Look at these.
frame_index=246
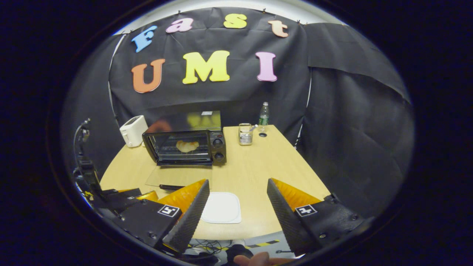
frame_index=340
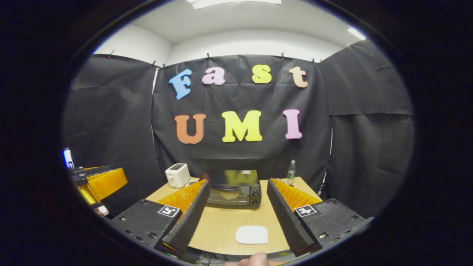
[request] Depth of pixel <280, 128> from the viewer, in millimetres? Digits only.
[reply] 1044
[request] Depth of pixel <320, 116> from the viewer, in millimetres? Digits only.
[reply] 1013
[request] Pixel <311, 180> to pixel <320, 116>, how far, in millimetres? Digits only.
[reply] 797
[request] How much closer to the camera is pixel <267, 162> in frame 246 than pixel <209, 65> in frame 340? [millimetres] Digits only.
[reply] 511
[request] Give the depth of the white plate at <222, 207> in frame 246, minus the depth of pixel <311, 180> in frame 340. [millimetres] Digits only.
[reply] -709
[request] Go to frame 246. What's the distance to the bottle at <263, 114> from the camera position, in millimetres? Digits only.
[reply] 757
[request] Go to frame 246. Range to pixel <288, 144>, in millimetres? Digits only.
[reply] 646
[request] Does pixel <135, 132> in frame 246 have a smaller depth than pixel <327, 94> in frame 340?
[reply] Yep.
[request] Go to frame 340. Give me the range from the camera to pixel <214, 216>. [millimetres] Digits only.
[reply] 466
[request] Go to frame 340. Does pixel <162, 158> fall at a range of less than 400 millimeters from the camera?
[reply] Nope.
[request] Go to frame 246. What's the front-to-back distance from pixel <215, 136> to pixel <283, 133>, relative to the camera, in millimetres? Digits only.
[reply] 710
